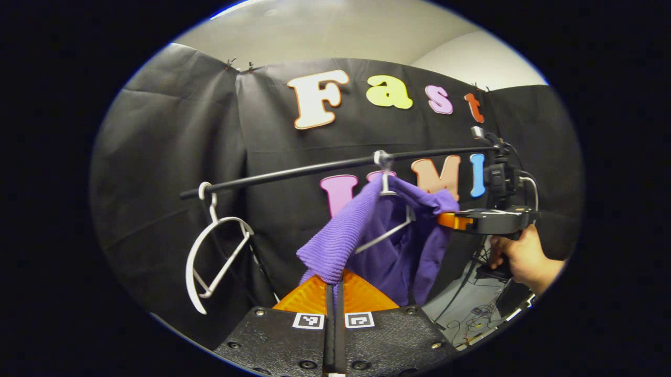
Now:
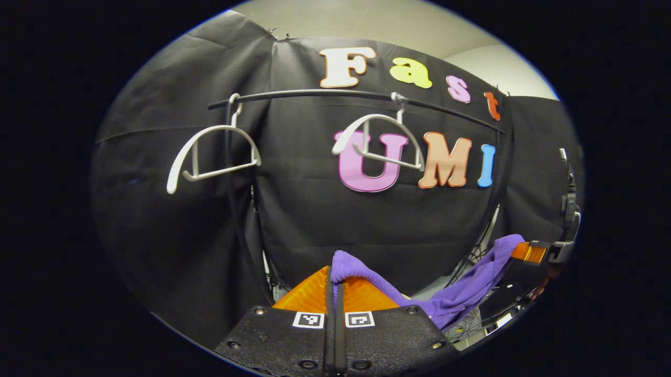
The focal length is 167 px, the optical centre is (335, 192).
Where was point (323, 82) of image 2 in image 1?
[297, 123]
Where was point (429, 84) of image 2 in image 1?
[409, 102]
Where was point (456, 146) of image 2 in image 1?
[445, 167]
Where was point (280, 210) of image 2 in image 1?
[283, 262]
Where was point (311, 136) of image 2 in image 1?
[297, 187]
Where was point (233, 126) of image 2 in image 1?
[216, 222]
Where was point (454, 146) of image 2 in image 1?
[443, 167]
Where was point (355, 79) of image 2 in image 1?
[331, 114]
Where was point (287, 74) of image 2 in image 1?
[257, 117]
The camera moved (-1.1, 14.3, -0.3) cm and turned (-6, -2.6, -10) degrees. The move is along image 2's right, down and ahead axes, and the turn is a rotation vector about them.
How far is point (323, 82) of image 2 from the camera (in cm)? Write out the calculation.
Same point in image 1: (297, 123)
Lens distortion: too large to triangulate
Estimated depth ≈ 58.4 cm
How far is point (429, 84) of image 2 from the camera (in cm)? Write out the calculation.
Same point in image 1: (409, 102)
Lens distortion: too large to triangulate
Estimated depth ≈ 56.2 cm
